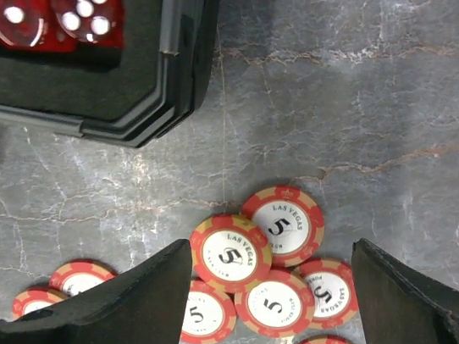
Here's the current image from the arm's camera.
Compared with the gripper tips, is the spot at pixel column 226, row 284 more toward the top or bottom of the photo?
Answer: bottom
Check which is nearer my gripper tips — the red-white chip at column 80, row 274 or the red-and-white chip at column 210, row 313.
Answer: red-and-white chip
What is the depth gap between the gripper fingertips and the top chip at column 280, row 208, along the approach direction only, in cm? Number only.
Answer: 2.1
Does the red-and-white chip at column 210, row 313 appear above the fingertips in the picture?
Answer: no
